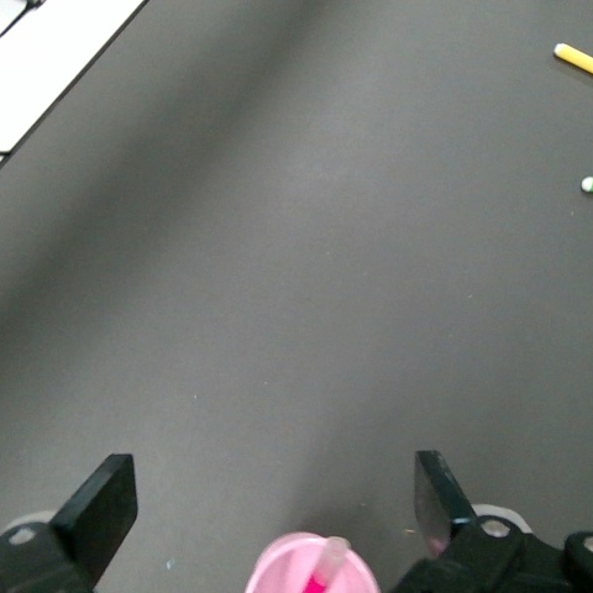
measured fingertip distance to the pink marker @ (336, 546) - 0.190 meters
